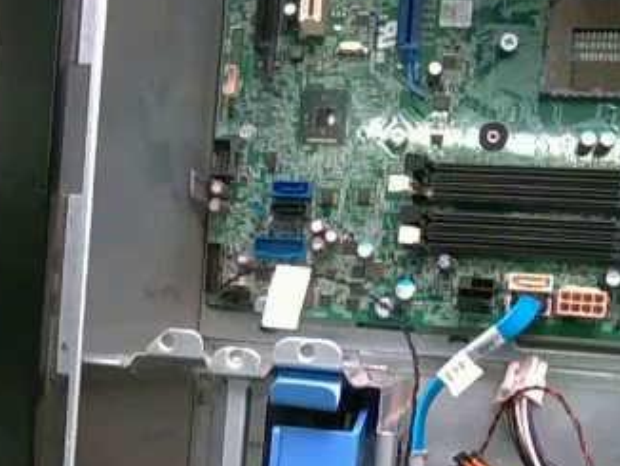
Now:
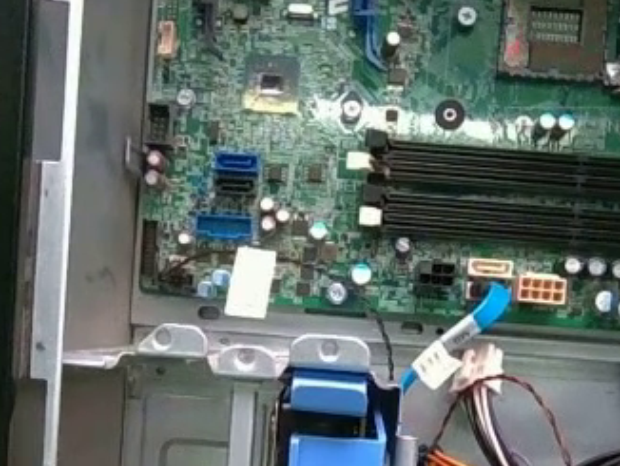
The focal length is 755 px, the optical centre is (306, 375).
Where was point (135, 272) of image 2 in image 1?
[203, 290]
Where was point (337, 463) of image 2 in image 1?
[314, 451]
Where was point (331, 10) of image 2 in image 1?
[380, 45]
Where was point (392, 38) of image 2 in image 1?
[434, 68]
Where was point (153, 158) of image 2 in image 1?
[215, 187]
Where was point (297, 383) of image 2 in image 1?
[280, 381]
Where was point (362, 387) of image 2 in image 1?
[336, 385]
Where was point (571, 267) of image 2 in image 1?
[612, 280]
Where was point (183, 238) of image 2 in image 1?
[242, 259]
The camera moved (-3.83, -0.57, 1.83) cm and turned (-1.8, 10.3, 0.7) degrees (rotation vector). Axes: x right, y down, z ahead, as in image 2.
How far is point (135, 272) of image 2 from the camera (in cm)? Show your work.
Same point in image 1: (203, 290)
Lens distortion: small
Without the rotation = (203, 290) rotated by (1.8, -10.3, -0.7) degrees = (58, 264)
Disparity in x = 58 - 135 = -77 px
Pixels from centre = 58 - 306 = -248 px
Depth = (focal length * move right - pixels from centre * move ahead) / disparity = (755 * (-3.83) - (-248) * 1.83) / (-77) = (-2891.65 - (-453.84)) / (-77) = -2437.81 / (-77) = 31.7 cm
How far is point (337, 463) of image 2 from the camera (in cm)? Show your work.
Same point in image 1: (314, 451)
Lens distortion: small
Without the rotation = (314, 451) rotated by (1.8, -10.3, -0.7) degrees = (178, 429)
Disparity in x = 178 - 337 = -159 px
Pixels from centre = 178 - 306 = -128 px
Depth = (focal length * move right - pixels from centre * move ahead) / disparity = (755 * (-3.83) - (-128) * 1.83) / (-159) = (-2891.65 - (-234.24)) / (-159) = -2657.41 / (-159) = 16.7 cm
